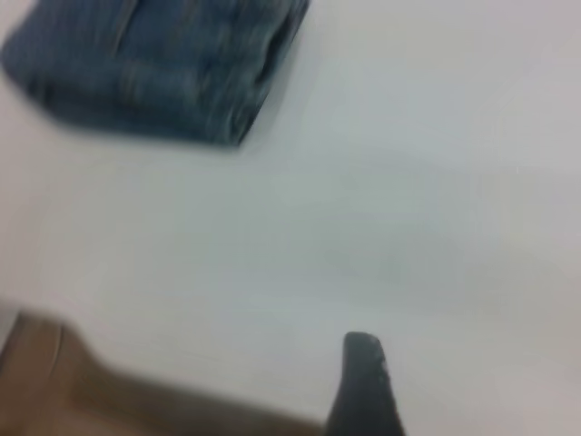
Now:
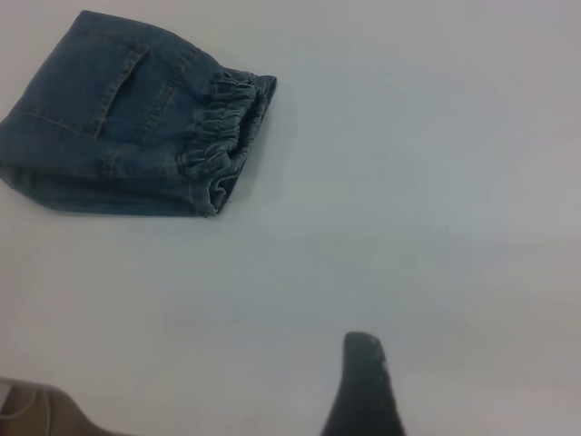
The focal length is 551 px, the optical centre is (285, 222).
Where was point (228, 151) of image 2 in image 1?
[251, 79]
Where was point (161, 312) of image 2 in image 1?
[174, 244]
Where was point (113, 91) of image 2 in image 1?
[134, 2]
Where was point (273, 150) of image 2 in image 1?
[301, 79]
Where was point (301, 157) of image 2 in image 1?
[330, 89]
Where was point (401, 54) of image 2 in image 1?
out of view
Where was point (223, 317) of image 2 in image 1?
[238, 254]
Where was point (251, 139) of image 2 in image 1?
[277, 64]
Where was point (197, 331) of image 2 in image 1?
[210, 266]
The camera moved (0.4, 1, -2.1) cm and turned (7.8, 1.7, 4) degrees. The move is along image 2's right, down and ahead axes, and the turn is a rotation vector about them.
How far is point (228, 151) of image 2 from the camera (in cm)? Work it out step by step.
In image 1: (251, 79)
Lens distortion: small
Without the rotation = (251, 79) rotated by (-7.8, -1.7, -4) degrees = (229, 160)
Shift in y = 160 - 151 = 9 px, too small to triangulate
Depth ≈ 51.1 cm
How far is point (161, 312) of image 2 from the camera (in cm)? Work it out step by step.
In image 1: (174, 244)
Lens distortion: small
Without the rotation = (174, 244) rotated by (-7.8, -1.7, -4) degrees = (159, 329)
Shift in y = 329 - 312 = 17 px
Pixels from centre = 329 - 222 = 107 px
Depth = (focal length × move down - pixels from centre × move ahead) / shift = (551 × 1 - 107 × (-2.1)) / 17 = (551 - (-224.7)) / 17 = 775.7 / 17 = 45.6 cm
